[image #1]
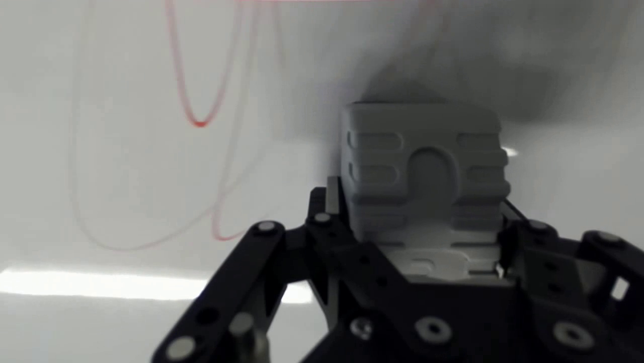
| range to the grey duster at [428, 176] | 0.13 meters |
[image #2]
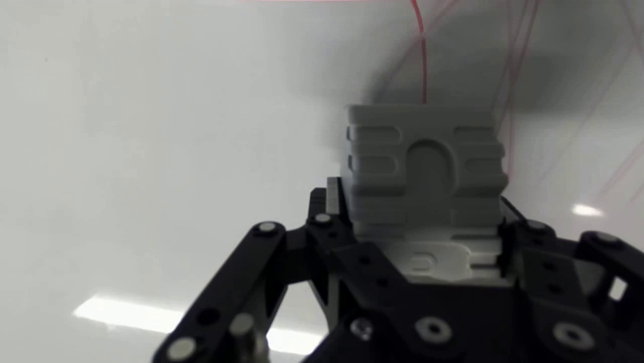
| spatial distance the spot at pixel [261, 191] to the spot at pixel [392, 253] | 0.11 meters |
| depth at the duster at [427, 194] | 0.13 meters |
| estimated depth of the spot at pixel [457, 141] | 0.13 meters |
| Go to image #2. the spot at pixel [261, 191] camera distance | 0.22 meters |
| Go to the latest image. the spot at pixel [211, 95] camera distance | 0.20 meters |
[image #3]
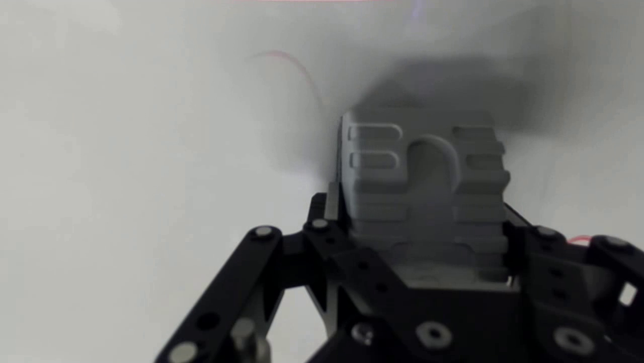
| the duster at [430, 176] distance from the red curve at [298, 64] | 0.08 meters |
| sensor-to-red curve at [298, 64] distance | 0.16 meters |
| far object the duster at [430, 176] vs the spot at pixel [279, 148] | the spot at pixel [279, 148] |
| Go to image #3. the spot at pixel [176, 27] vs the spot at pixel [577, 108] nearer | the spot at pixel [176, 27] |
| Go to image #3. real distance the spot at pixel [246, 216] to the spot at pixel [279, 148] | 0.04 meters |
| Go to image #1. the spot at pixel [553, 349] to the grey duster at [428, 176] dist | 0.07 meters |
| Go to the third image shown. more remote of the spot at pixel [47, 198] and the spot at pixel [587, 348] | the spot at pixel [47, 198] |
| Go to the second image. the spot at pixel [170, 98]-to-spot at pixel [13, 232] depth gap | 0.04 meters |
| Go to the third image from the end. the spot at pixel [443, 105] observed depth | 0.14 meters |
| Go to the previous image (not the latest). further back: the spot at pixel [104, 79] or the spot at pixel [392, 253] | the spot at pixel [104, 79] |
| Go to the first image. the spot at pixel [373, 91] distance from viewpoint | 0.15 meters |
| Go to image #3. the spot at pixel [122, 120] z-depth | 0.16 meters |
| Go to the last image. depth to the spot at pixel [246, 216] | 0.18 meters |
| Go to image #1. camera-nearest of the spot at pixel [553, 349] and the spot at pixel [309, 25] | the spot at pixel [553, 349] |
